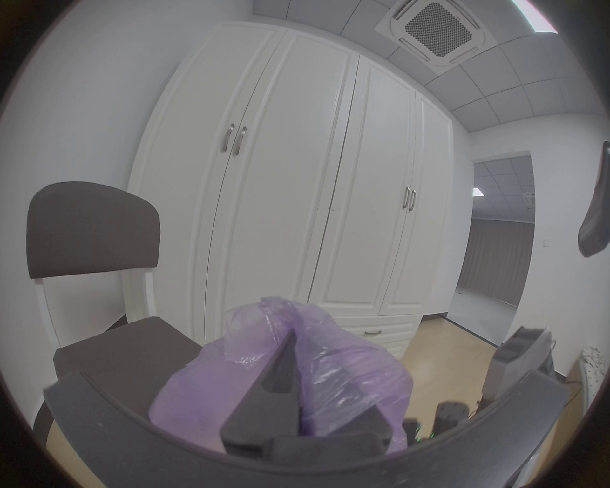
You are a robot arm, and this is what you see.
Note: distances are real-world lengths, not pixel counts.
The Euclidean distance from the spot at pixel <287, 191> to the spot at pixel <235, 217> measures 20.2 centimetres.
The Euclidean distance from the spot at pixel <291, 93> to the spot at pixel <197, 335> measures 105.4 centimetres.
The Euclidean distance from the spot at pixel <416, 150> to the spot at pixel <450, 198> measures 38.9 centimetres.
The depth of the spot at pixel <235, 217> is 53.8 centimetres.
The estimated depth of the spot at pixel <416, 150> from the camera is 67.7 centimetres.
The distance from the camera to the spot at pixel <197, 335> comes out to 56.1 centimetres.
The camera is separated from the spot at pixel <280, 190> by 56.0 centimetres.
